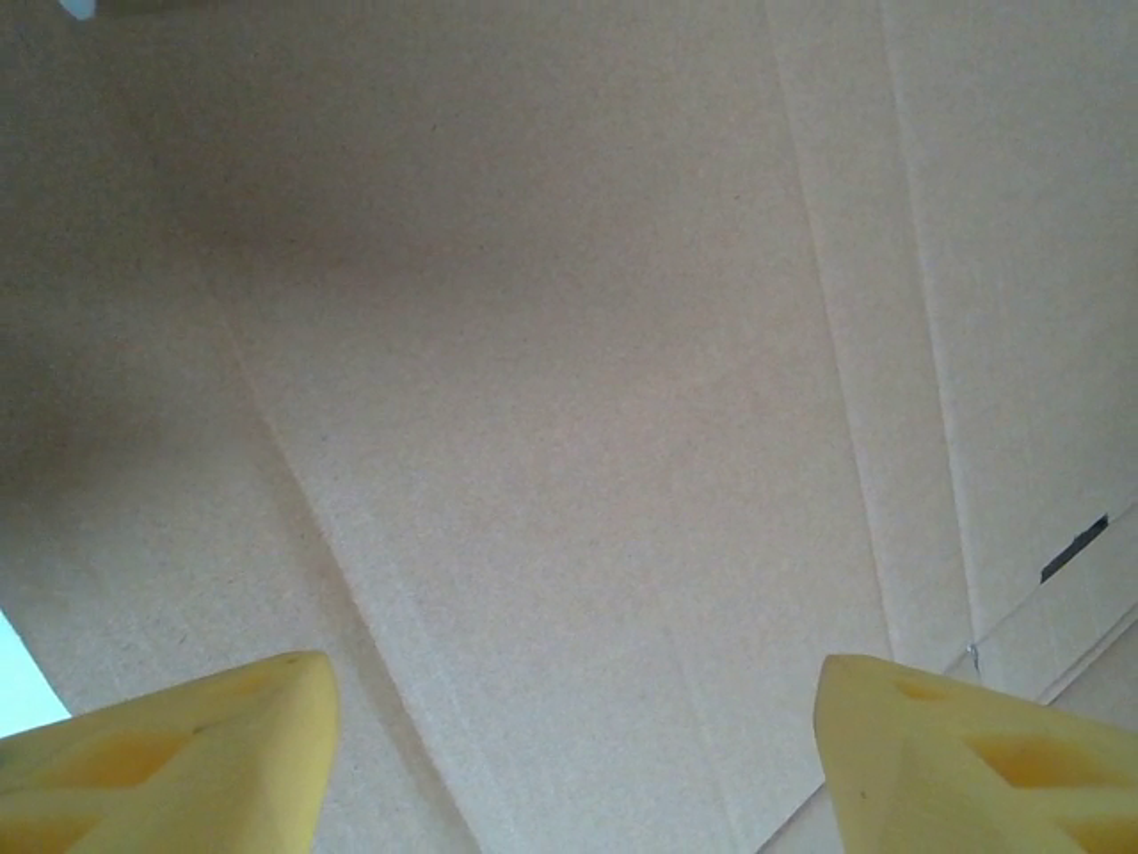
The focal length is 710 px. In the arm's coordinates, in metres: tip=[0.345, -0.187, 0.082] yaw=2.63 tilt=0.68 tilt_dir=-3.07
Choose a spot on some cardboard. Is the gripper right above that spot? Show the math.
Cardboard: at (591, 369)
Going straight down, the gripper lands at: (390, 559)
Error right in the image ≈ 0.052 m
Error up in the image ≈ 0.041 m
Image right, in the arm's axes = (cos(yaw), sin(yaw)) = (cos(2.63), sin(2.63)) = (-0.872, 0.490)
Image up, in the arm's axes = (-sin(yaw), cos(yaw)) = (-0.490, -0.872)
Move = error right × image right + error up × image up = 0.052 × (-0.872, 0.490) + 0.041 × (-0.490, -0.872) = (-0.065, -0.010) m
New position = tip + move = (0.345, -0.187) + (-0.065, -0.010) = (0.280, -0.197) m
Distance to move = √((-0.065)² + (-0.010)²) = 0.066 m
Lined up (within 0.02 m)? 0.066 ≥ 0.02, so no
